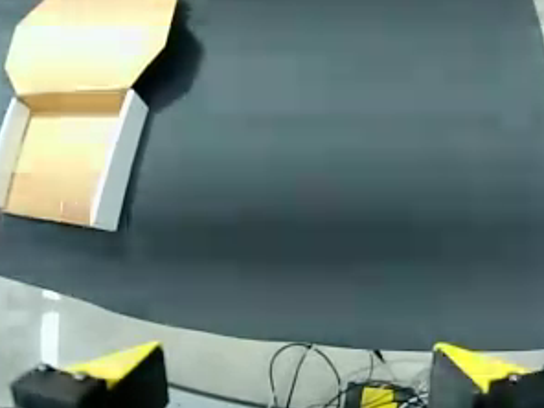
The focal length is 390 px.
measured depth of the spot at (271, 140): 37.4 centimeters
the spot at (256, 39) distance from viewpoint: 40.5 centimeters
distance from camera to the spot at (541, 90): 34.0 centimeters
depth excess of the spot at (320, 383) over the spot at (175, 217): 61.8 centimeters
the spot at (175, 217) to the spot at (541, 90) dist: 42.0 centimeters
straight-line distance the spot at (271, 140) to the spot at (100, 78): 20.1 centimeters
the spot at (138, 43) camera distance: 36.4 centimeters
